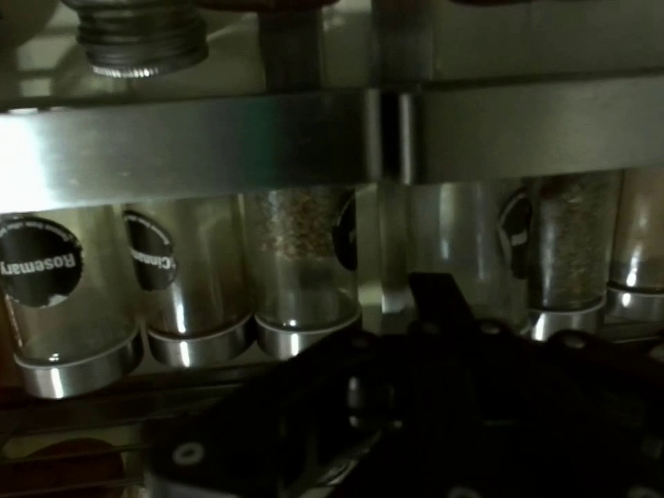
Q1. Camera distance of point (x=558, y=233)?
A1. The depth is 18.6 centimetres.

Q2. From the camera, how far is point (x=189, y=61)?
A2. 17.4 centimetres or so.

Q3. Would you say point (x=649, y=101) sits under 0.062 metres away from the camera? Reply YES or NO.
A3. NO

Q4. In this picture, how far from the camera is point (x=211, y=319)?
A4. Looks like 19.5 centimetres.

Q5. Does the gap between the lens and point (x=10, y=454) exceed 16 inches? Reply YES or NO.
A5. NO

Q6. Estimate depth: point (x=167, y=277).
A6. Close to 18.5 centimetres.

